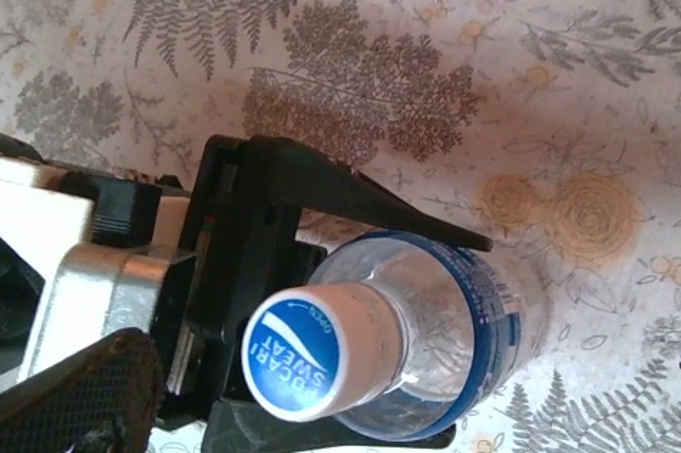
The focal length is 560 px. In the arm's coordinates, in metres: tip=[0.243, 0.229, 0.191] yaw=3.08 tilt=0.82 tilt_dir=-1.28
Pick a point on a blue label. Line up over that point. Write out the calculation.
Blue label: pixel (291, 343)
Going straight down, the gripper lands at: (514, 341)
Error right in the picture ≈ -0.039 m
Error up in the picture ≈ 0.002 m
Picture right, in the arm's axes = (cos(yaw), sin(yaw)) = (cos(3.08), sin(3.08)) = (-0.998, 0.062)
Picture up, in the arm's axes = (-sin(yaw), cos(yaw)) = (-0.062, -0.998)
Move = error right × picture right + error up × picture up = -0.039 × (-0.998, 0.062) + 0.002 × (-0.062, -0.998) = (0.039, -0.004) m
Target = tip + move = (0.243, 0.229) + (0.039, -0.004) = (0.282, 0.225) m
Distance to move = √(0.039² + (-0.004)²) = 0.039 m
Already lined up (within 0.02 m)? 0.039 ≥ 0.02, so no
